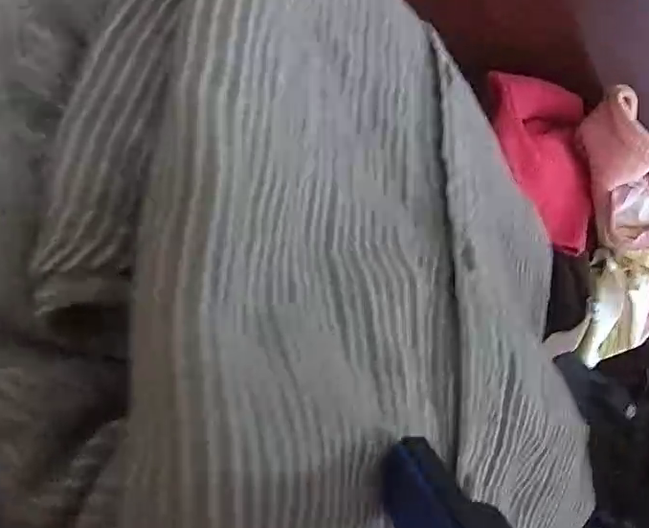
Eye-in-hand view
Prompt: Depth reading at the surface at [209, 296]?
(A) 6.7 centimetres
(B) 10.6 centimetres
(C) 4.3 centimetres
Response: (B) 10.6 centimetres

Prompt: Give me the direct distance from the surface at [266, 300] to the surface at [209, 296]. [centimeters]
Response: 1.4 centimetres.

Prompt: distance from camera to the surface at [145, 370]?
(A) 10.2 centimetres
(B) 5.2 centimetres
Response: (A) 10.2 centimetres

